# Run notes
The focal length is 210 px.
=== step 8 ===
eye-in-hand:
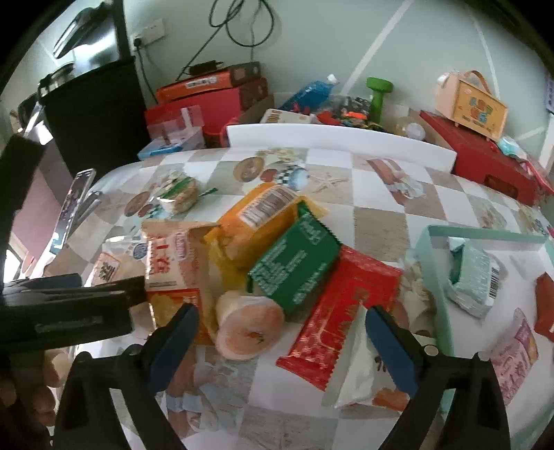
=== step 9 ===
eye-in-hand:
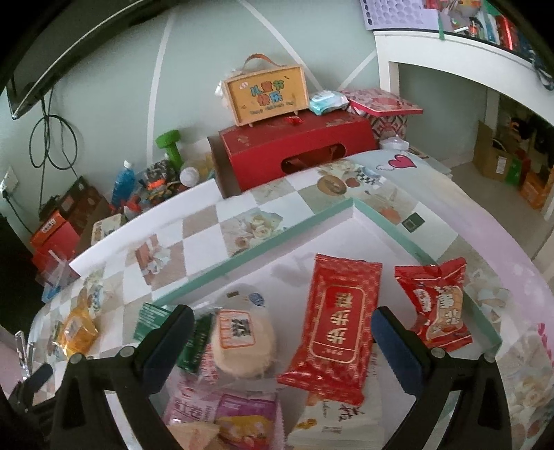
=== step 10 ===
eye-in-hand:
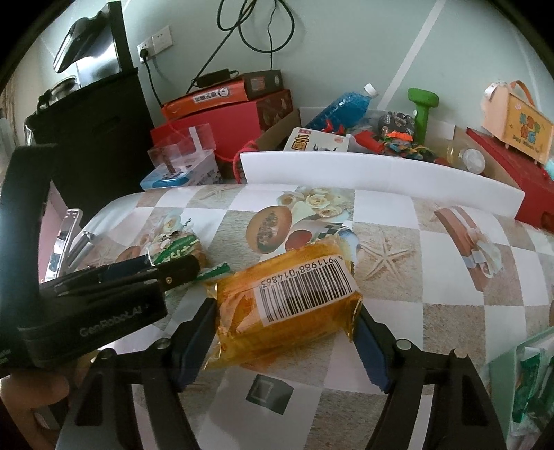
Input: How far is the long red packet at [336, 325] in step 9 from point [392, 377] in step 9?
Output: About 7.2 cm
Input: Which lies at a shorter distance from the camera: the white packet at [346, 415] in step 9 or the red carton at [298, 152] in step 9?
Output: The white packet
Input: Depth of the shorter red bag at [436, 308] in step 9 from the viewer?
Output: About 11.3 cm
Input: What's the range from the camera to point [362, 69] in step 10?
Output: About 33.5 cm
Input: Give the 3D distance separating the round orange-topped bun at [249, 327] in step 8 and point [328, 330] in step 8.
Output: About 5.2 cm
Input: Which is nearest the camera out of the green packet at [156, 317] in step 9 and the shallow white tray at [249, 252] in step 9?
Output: The green packet
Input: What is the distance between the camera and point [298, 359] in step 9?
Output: About 12.7 cm
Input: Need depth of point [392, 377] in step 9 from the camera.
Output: About 13.2 cm
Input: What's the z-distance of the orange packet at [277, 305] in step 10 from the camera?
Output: About 9.8 cm
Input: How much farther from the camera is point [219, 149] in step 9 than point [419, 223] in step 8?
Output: 33.1 cm
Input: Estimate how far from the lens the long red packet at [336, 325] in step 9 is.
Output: About 14.1 cm
